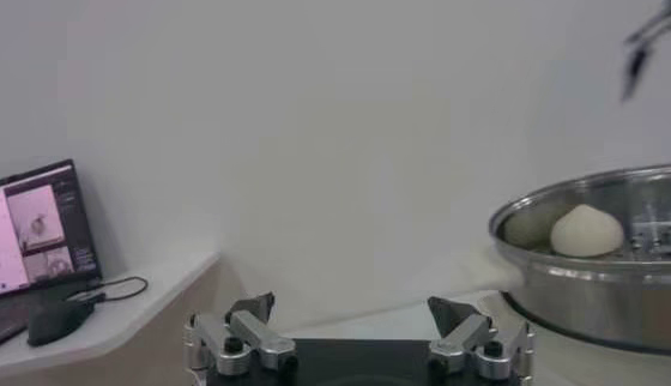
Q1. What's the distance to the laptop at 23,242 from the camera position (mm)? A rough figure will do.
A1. 823

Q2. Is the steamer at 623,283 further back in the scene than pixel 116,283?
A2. no

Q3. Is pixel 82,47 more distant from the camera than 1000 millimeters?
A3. no

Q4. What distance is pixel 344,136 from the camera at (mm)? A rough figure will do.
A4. 741

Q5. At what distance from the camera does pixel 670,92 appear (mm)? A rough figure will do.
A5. 633

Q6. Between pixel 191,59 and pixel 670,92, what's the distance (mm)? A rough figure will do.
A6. 833

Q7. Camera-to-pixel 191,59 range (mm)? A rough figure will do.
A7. 761

